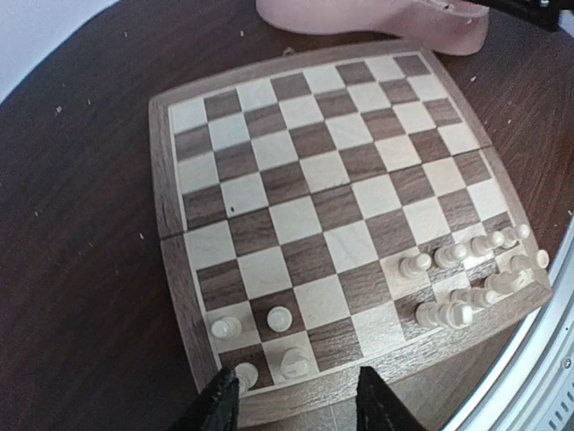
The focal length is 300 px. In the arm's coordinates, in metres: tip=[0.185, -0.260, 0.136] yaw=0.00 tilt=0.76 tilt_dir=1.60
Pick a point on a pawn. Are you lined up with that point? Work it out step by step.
Pawn: pixel (411, 267)
Going straight down, the gripper lands at: (301, 355)
Offset right in the image ≈ 0.071 m
Offset up in the image ≈ 0.055 m
Image right, in the arm's axes = (cos(yaw), sin(yaw)) = (cos(0.00), sin(0.00)) = (1.000, 0.000)
Image up, in the arm's axes = (-sin(yaw), cos(yaw)) = (0.000, 1.000)
Move = offset right × image right + offset up × image up = 0.071 × (1.000, 0.000) + 0.055 × (0.000, 1.000) = (0.071, 0.055) m
Target = tip + move = (0.185, -0.260) + (0.071, 0.055) = (0.256, -0.205) m
Length of the move = √(0.071² + 0.055²) = 0.090 m
Lined up (within 0.02 m)? 0.090 ≥ 0.02, so no
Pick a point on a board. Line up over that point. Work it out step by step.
Board: pixel (317, 168)
Going straight down, the gripper lands at: (301, 355)
Offset right in the image ≈ 0.012 m
Offset up in the image ≈ 0.131 m
Image right, in the arm's axes = (cos(yaw), sin(yaw)) = (cos(0.00), sin(0.00)) = (1.000, 0.000)
Image up, in the arm's axes = (-sin(yaw), cos(yaw)) = (0.000, 1.000)
Move = offset right × image right + offset up × image up = 0.012 × (1.000, 0.000) + 0.131 × (0.000, 1.000) = (0.012, 0.131) m
Target = tip + move = (0.185, -0.260) + (0.012, 0.131) = (0.197, -0.129) m
Length of the move = √(0.012² + 0.131²) = 0.132 m
Lined up before moving (within 0.02 m)? 0.132 ≥ 0.02, so no
